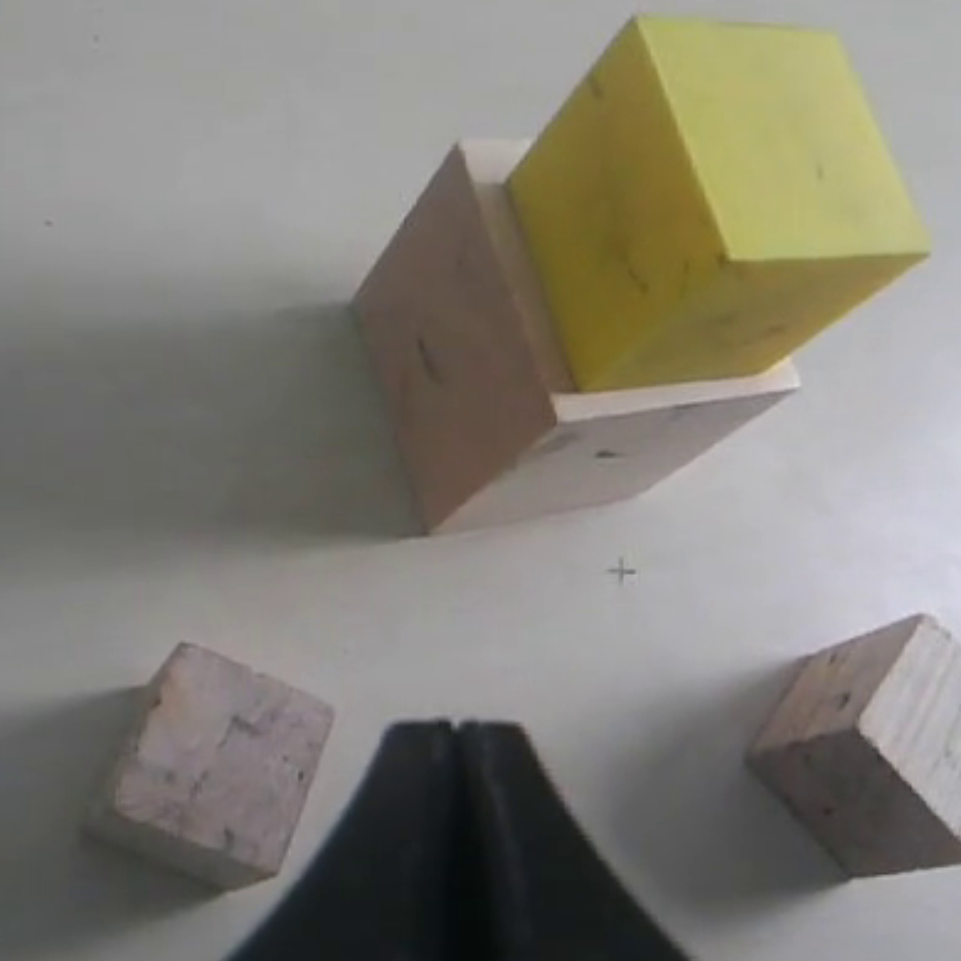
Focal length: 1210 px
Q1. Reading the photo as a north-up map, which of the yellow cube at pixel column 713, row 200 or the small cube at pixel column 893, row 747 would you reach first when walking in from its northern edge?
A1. the yellow cube

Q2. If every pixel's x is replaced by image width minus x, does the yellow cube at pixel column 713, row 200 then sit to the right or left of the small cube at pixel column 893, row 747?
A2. right

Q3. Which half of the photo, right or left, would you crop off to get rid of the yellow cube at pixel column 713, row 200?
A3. right

